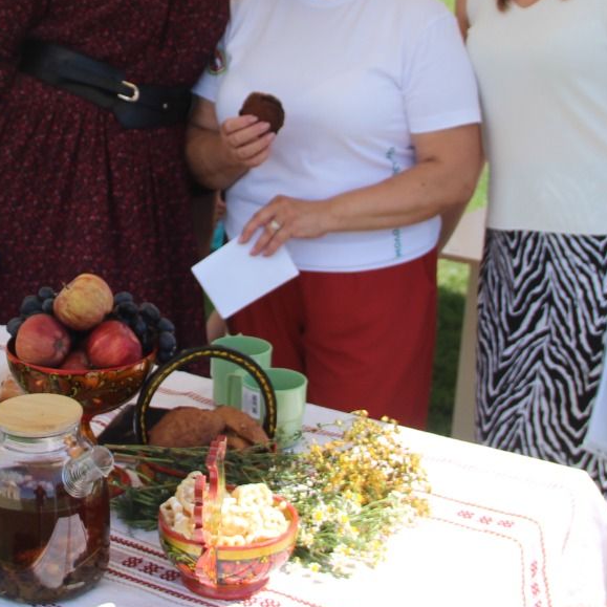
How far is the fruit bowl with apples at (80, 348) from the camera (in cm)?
144.0
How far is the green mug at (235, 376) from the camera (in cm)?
156.7
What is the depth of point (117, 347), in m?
1.44
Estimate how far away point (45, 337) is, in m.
1.43
